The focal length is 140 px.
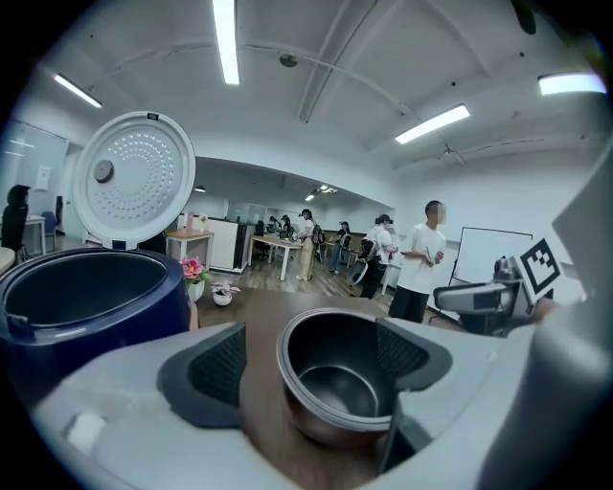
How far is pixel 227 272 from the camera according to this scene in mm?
2489

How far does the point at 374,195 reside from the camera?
3117mm

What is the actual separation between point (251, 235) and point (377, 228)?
2.667m

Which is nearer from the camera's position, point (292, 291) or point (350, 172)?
point (292, 291)

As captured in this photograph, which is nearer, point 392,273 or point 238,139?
point 238,139

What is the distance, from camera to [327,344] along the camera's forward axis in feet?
0.896

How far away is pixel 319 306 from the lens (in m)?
0.576

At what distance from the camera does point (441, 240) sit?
1.150 metres

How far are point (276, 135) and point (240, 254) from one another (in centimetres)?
243.4

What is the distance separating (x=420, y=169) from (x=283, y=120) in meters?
3.241

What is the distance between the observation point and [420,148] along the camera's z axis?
87.40 inches

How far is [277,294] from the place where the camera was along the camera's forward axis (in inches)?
23.79

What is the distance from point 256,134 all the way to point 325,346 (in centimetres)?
332.0

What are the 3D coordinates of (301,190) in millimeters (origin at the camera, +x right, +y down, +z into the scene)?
(-383, -2107, 4950)

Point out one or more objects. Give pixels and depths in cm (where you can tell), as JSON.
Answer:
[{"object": "pot", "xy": [340, 372], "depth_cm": 26.5}, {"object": "cooker", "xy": [87, 306]}]

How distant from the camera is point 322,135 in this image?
2.574 metres

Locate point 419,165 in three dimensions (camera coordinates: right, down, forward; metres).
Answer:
(2.432, -1.928, 2.565)

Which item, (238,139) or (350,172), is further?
(350,172)
